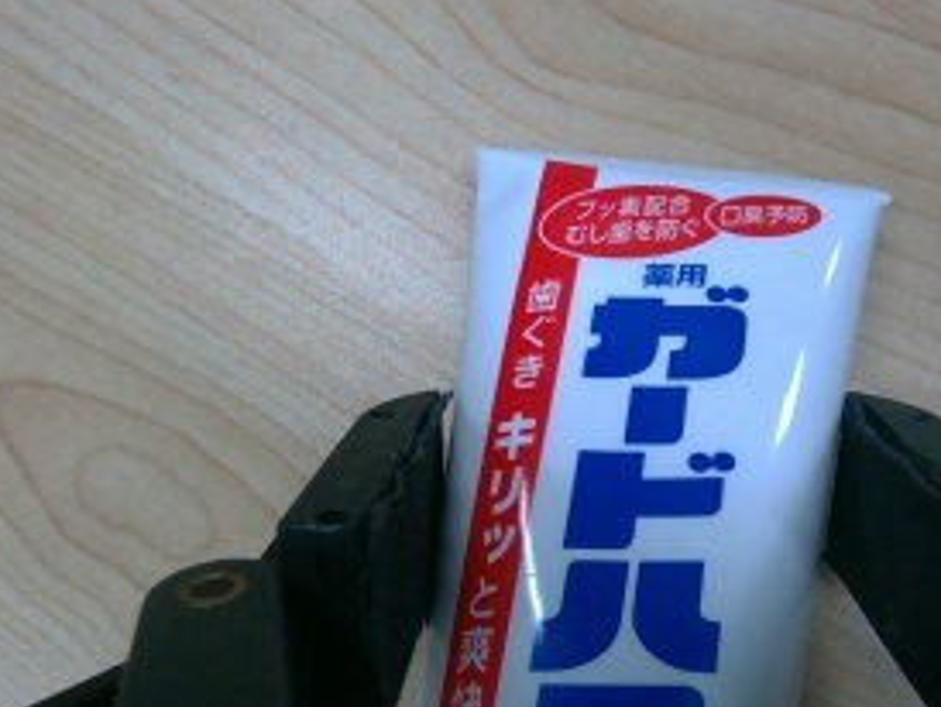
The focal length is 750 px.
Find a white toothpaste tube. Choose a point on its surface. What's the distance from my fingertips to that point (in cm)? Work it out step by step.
Where the fingertips would meet: at (634, 455), depth: about 11.2 cm
White toothpaste tube: at (657, 502), depth: about 7.7 cm
Forward = object depth - fingertip depth = 7.7 - 11.2 = -3.5 cm
Right of the fingertips: about 0.0 cm
Down from the fingertips: about 0.2 cm
Straight-line distance = sqrt(forward^2 + right^2 + down^2) = sqrt((-3.5)^2 + 0.0^2 + 0.2^2) = 3.5 cm
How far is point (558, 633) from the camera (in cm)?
7.5
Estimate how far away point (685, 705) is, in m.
0.076
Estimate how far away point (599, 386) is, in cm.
8.0
